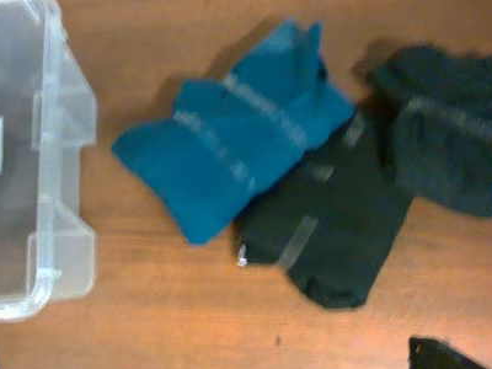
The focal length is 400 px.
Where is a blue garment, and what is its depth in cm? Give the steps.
Pixel: (210, 155)
Opposite edges: (158, 194), (319, 58)
Size in pixels = √((319 - 158)² + (194 - 58)²) = 211 px
Actual size ≈ 19.5 cm
Distance = focal length × actual size / size in pixels = 400 × 19.5 / 211 = 37.0 cm
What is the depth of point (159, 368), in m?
0.394
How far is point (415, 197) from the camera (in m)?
0.391
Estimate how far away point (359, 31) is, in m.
0.439
